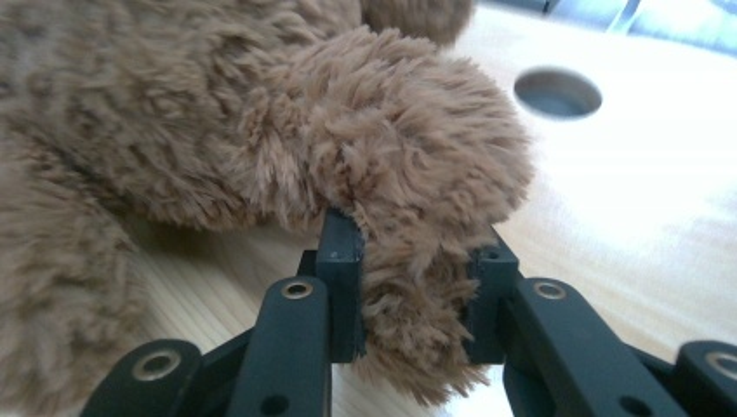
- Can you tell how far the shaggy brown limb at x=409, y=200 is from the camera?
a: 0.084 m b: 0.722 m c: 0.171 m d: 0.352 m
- a
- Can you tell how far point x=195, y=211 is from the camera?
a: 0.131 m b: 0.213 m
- a
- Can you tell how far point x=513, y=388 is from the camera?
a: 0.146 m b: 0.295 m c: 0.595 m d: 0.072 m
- d
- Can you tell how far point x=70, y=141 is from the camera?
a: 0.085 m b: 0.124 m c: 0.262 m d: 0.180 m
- b
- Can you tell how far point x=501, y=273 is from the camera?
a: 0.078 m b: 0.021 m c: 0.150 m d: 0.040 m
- a
